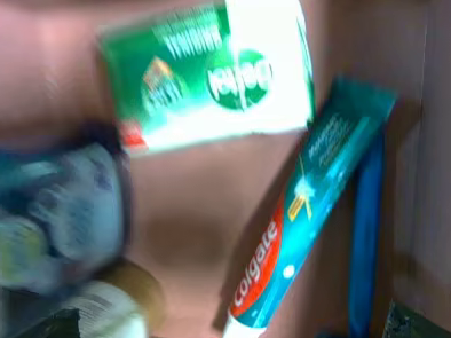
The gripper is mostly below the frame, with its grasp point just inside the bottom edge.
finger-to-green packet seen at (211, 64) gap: 4 inches.
